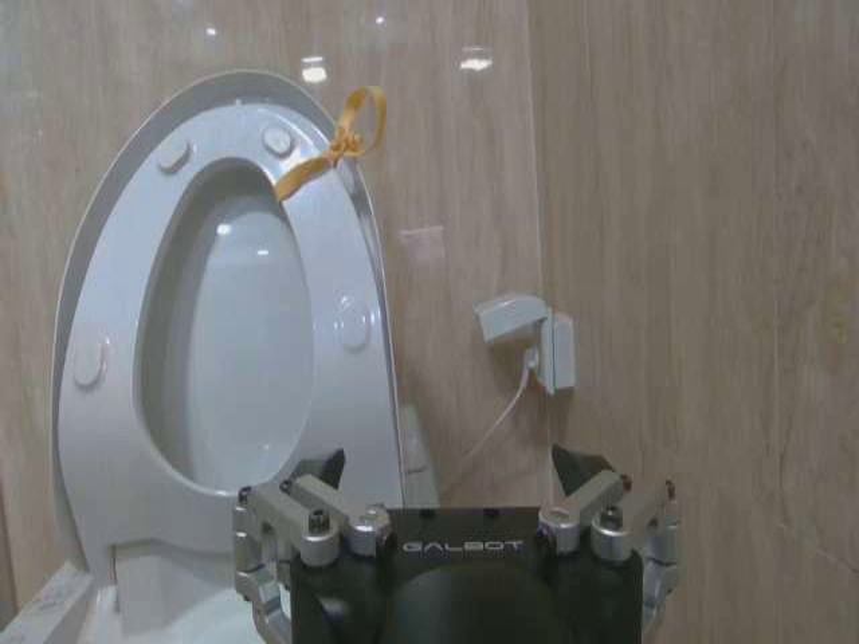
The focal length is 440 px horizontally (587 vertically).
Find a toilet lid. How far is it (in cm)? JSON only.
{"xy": [222, 348], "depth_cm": 54.7}
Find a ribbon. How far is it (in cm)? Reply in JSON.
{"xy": [346, 144], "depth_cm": 52.7}
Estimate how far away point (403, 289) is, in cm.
80.6
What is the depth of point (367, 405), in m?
0.440
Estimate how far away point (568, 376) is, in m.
0.727
